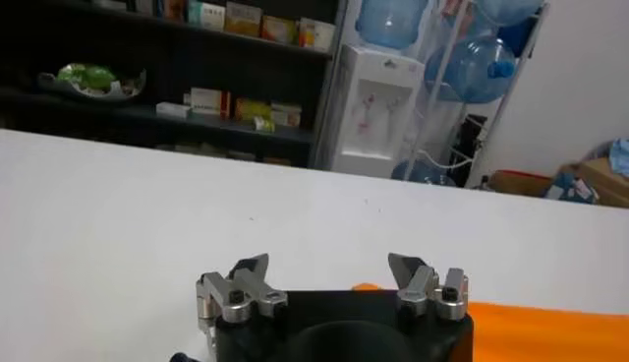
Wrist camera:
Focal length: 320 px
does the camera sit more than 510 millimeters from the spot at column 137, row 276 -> No.
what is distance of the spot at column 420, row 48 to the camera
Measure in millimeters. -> 1595 millimeters.
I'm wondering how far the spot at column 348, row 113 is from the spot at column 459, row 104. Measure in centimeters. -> 80.0 centimeters.
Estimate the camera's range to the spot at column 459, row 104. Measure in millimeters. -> 1781 millimeters.
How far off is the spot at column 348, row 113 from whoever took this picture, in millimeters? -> 1350 millimeters.
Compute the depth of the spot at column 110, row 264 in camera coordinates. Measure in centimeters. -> 22.1 centimeters.
